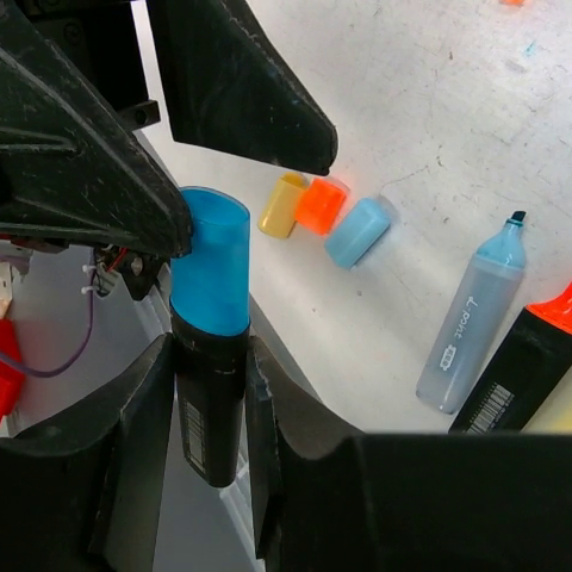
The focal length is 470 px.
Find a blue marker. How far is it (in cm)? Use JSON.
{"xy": [495, 273], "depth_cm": 21.4}
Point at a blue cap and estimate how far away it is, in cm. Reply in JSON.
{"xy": [211, 279], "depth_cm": 11.7}
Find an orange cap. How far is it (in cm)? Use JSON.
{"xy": [317, 211], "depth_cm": 30.1}
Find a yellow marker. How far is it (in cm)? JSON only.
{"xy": [277, 219], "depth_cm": 32.6}
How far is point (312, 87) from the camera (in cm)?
32.9
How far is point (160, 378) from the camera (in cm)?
11.1
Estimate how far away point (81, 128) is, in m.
0.104
